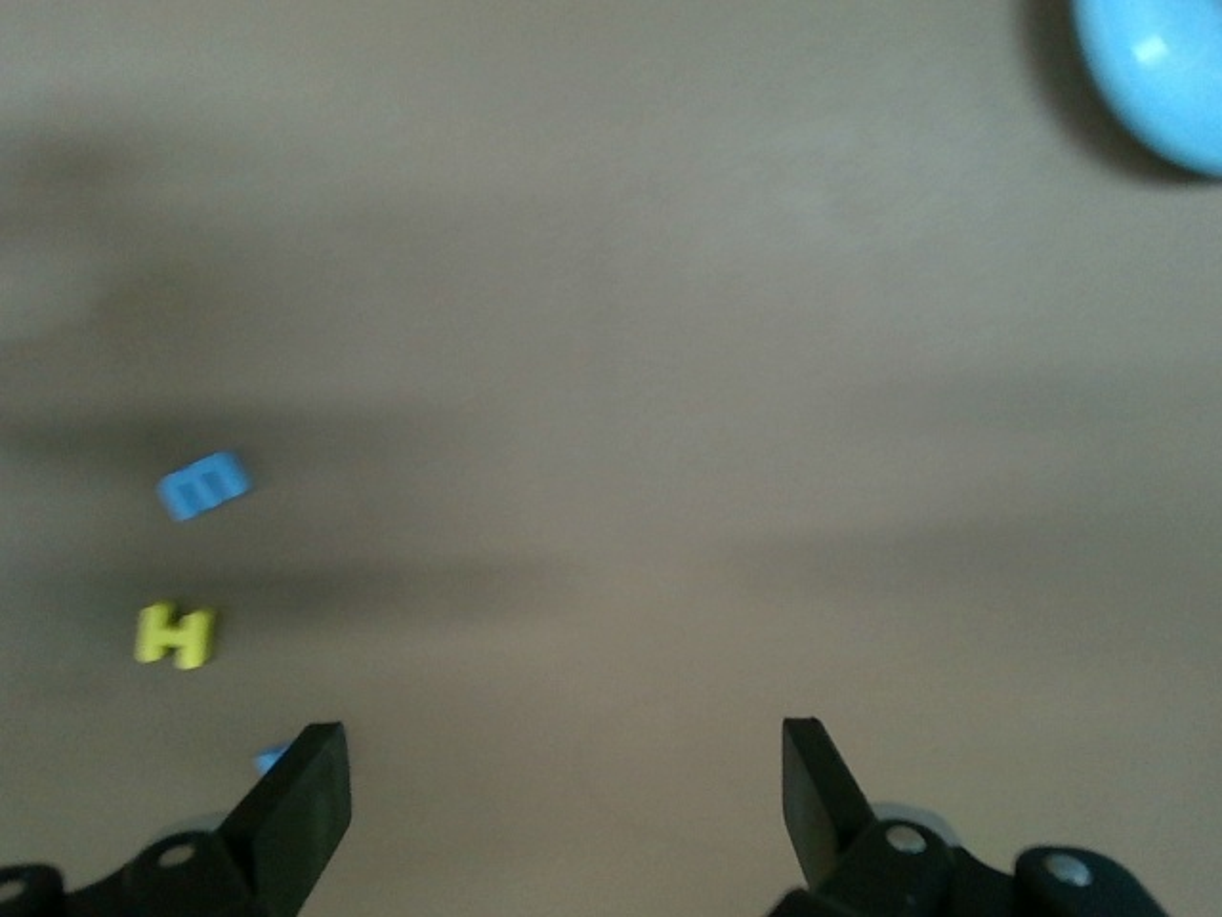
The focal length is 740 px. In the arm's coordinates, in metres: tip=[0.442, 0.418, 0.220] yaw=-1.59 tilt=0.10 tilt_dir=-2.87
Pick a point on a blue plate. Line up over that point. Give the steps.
Blue plate: pixel (1152, 52)
Going straight down, the gripper lands at: (577, 486)
Error right in the image ≈ 0.274 m
Error up in the image ≈ 0.204 m
Image right, in the arm's axes = (cos(yaw), sin(yaw)) = (cos(-1.59), sin(-1.59)) = (-0.019, -1.000)
Image up, in the arm's axes = (-sin(yaw), cos(yaw)) = (1.000, -0.019)
Move = error right × image right + error up × image up = 0.274 × (-0.019, -1.000) + 0.204 × (1.000, -0.019) = (0.199, -0.278) m
Target = tip + move = (0.442, 0.418) + (0.199, -0.278) = (0.641, 0.140) m
Length of the move = √(0.199² + (-0.278)²) = 0.342 m
Lined up before moving (within 0.02 m)? 0.342 ≥ 0.02, so no
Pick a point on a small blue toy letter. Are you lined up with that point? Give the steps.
Small blue toy letter: pixel (210, 482)
Going straight down, the gripper lands at: (577, 486)
Error right in the image ≈ -0.182 m
Error up in the image ≈ 0.010 m
Image right, in the arm's axes = (cos(yaw), sin(yaw)) = (cos(-1.59), sin(-1.59)) = (-0.019, -1.000)
Image up, in the arm's axes = (-sin(yaw), cos(yaw)) = (1.000, -0.019)
Move = error right × image right + error up × image up = -0.182 × (-0.019, -1.000) + 0.010 × (1.000, -0.019) = (0.013, 0.182) m
Target = tip + move = (0.442, 0.418) + (0.013, 0.182) = (0.455, 0.600) m
Length of the move = √(0.013² + 0.182²) = 0.182 m
Lined up (within 0.02 m)? 0.182 ≥ 0.02, so no
